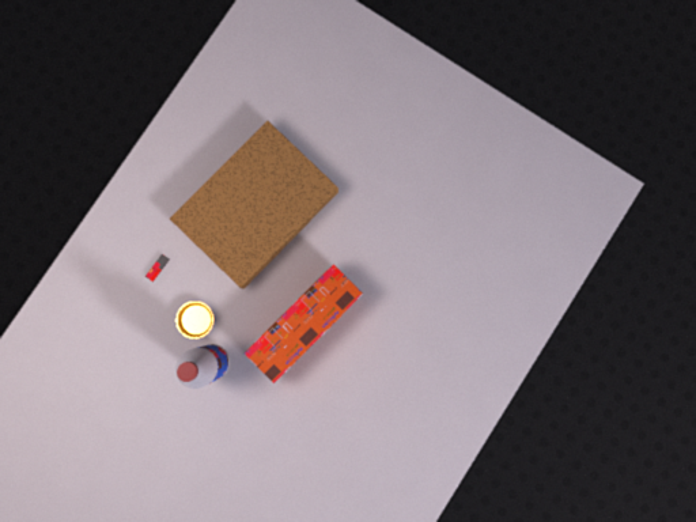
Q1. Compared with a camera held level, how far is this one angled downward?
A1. Approx. 85°.

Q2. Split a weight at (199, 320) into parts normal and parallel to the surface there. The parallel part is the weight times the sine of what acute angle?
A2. Approx. 0°.

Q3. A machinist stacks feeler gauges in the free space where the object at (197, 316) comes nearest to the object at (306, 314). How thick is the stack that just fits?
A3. Approx. 78 mm.

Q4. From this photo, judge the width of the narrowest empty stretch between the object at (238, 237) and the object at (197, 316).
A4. Approx. 66 mm.

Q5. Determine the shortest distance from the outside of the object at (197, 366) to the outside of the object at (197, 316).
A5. Approx. 17 mm.

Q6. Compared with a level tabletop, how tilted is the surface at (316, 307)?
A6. Approx. 0°.

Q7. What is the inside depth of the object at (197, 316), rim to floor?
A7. Approx. 14 mm.

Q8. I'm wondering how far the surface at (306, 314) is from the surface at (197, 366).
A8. Approx. 211 mm.

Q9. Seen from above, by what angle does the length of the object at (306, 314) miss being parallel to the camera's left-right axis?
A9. Approx. 45°.

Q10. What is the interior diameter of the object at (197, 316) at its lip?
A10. Approx. 63 mm.

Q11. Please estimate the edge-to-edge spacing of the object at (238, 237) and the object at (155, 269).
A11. Approx. 55 mm.

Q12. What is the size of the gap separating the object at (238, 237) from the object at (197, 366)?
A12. Approx. 112 mm.

